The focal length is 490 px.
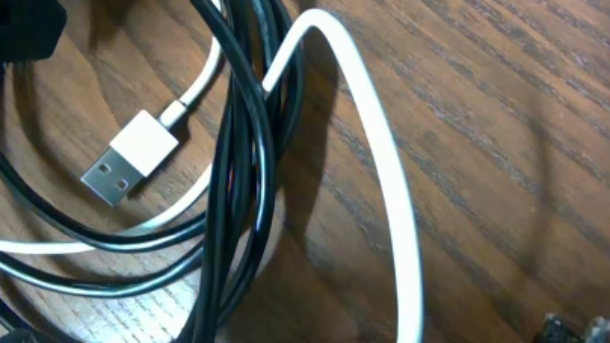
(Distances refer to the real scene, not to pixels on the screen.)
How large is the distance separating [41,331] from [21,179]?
0.148ft

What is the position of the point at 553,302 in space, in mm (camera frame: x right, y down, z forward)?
(57, 30, 114)

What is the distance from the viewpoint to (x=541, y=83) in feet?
0.41

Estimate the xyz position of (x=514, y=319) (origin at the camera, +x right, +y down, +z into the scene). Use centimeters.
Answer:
(4.8, 3.4, 11.4)

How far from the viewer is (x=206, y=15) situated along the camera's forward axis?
0.13 m

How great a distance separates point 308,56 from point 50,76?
83 millimetres

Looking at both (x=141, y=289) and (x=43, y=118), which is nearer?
(x=141, y=289)

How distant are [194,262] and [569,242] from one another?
9.1cm

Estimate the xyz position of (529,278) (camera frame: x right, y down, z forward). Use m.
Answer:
(0.052, 0.025, 0.116)

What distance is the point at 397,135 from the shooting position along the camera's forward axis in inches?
5.04

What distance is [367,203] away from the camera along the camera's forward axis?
0.413 feet

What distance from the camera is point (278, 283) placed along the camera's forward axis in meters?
0.13

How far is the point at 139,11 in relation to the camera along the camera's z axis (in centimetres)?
15.0

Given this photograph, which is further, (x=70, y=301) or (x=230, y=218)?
(x=70, y=301)

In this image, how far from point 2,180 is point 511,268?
141mm

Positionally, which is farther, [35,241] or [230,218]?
[35,241]

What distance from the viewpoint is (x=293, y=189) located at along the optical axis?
130 mm

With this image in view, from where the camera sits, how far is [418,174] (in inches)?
4.91

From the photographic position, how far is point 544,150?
0.396 feet

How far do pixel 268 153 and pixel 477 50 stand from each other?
2.36 inches

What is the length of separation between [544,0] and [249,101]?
78 mm
